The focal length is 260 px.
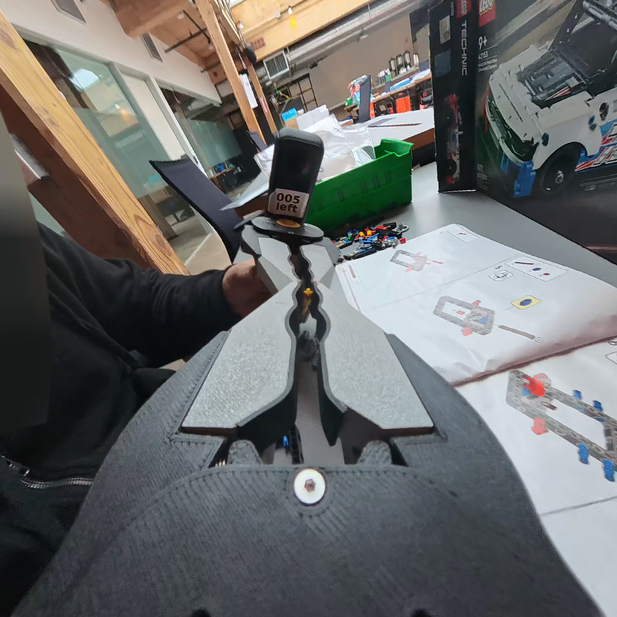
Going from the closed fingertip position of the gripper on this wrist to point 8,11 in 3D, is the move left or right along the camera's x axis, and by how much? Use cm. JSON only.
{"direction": "left", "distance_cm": 255.3}

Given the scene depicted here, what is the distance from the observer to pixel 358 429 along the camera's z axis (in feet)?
0.22

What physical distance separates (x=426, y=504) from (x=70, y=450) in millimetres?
353

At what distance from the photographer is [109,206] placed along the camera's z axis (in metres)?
0.78

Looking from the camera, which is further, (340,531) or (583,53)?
(583,53)

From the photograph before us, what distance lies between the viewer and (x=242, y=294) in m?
0.31

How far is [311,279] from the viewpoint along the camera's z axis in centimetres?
18.5

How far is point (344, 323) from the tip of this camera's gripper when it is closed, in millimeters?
57

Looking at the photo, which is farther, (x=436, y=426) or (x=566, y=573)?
(x=436, y=426)

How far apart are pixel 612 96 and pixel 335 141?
1.528 feet

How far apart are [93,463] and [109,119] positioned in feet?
16.02

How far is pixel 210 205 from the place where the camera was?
4.055 feet

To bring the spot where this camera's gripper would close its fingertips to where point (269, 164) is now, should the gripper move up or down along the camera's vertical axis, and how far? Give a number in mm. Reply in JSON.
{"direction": "up", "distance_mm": 317}

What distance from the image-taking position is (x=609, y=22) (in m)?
0.20

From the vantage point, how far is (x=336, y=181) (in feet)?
1.61

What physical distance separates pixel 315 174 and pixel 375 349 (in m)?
0.22

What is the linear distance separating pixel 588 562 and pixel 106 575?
192 millimetres

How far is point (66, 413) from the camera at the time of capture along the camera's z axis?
0.882 ft

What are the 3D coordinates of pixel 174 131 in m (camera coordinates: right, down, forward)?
(-2.272, -2.988, 4.373)

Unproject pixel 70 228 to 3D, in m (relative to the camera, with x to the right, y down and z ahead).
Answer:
(-0.733, -0.245, 0.798)

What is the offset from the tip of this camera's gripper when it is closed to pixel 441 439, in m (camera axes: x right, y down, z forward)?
(0.032, 0.045, -0.091)

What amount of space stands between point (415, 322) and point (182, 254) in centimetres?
439.3

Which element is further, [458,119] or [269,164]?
[269,164]

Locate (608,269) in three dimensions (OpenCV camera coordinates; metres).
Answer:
(0.277, -0.036, 0.239)

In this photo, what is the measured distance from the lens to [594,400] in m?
0.16

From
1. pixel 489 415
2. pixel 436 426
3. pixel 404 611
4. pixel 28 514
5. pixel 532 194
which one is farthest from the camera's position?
pixel 532 194

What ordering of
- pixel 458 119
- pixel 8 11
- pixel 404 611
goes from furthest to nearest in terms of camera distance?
1. pixel 8 11
2. pixel 458 119
3. pixel 404 611
